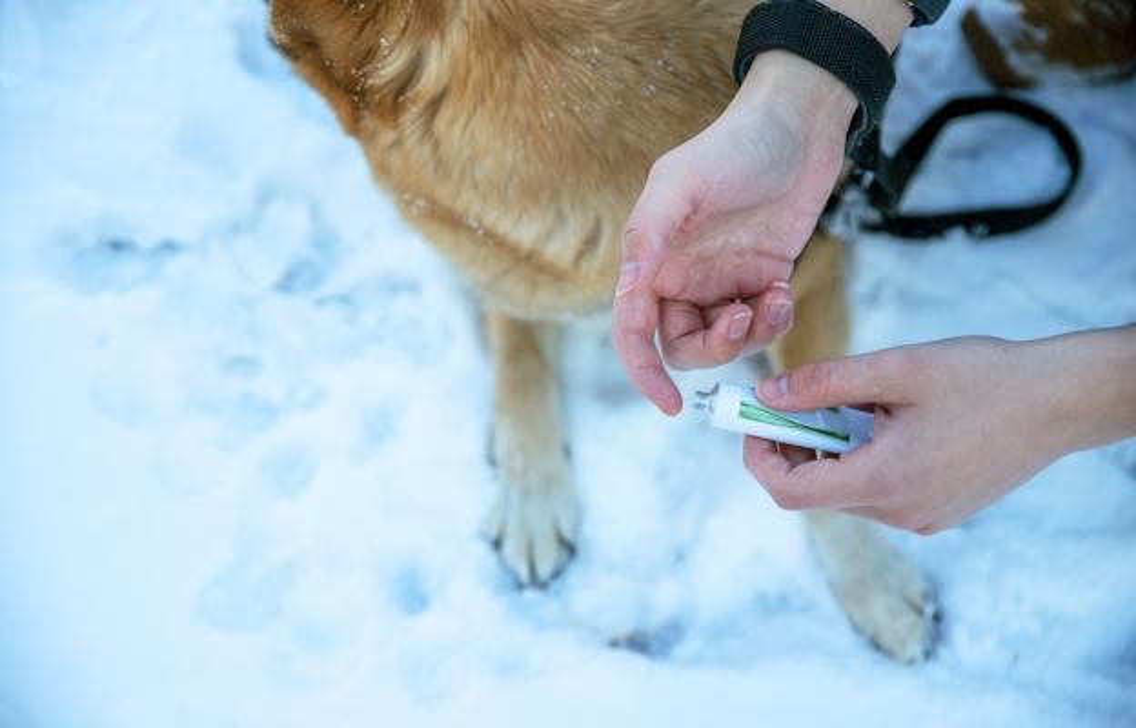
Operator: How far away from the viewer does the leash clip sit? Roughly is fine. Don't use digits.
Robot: Seven hundred seventy millimetres
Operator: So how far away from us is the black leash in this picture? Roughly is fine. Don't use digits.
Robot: Seven hundred thirty-eight millimetres
